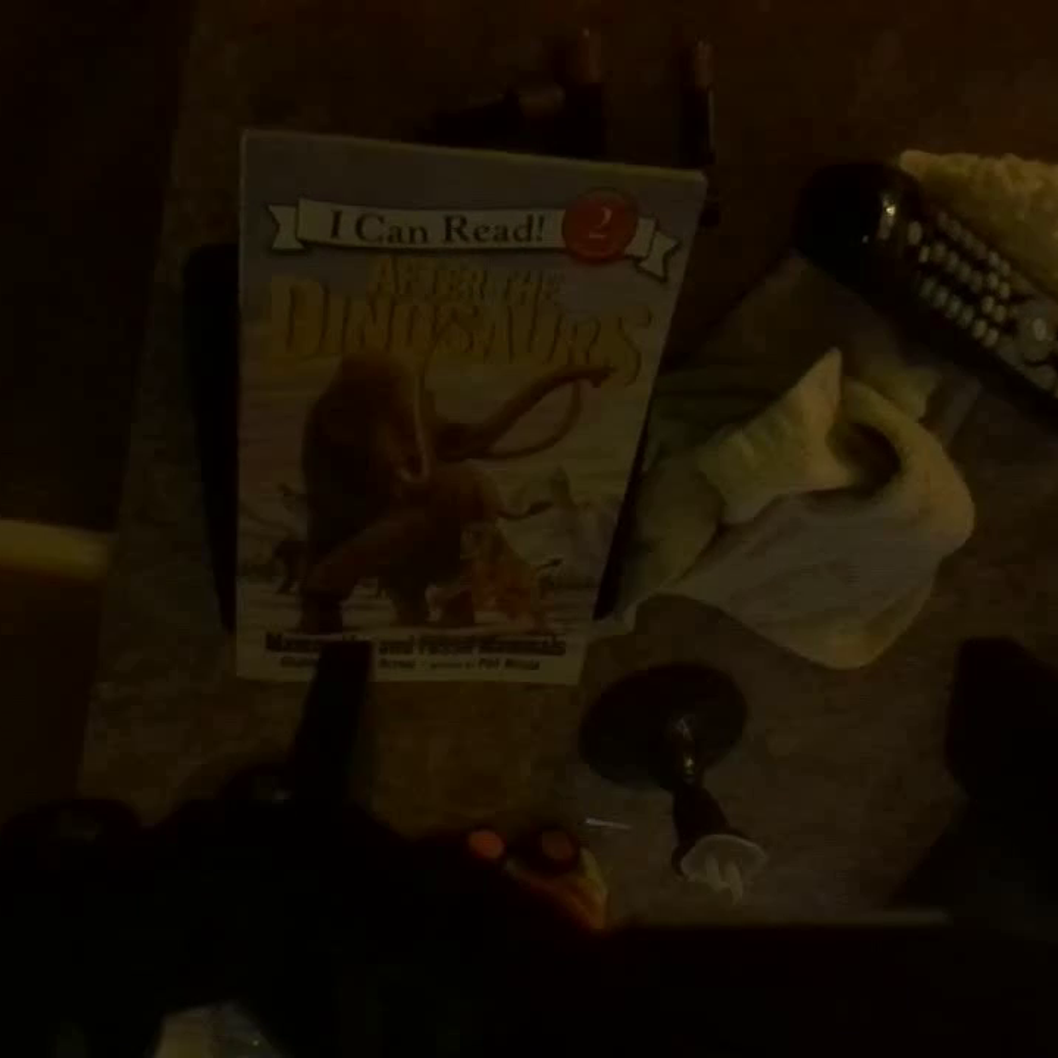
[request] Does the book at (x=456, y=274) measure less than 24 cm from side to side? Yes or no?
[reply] yes
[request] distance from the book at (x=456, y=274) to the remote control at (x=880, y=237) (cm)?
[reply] Best guess: 15.5 cm.
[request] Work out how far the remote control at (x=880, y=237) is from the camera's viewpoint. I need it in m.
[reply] 0.390 m or so.
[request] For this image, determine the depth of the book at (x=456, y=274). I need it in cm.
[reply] The book at (x=456, y=274) sits about 37.2 cm away.
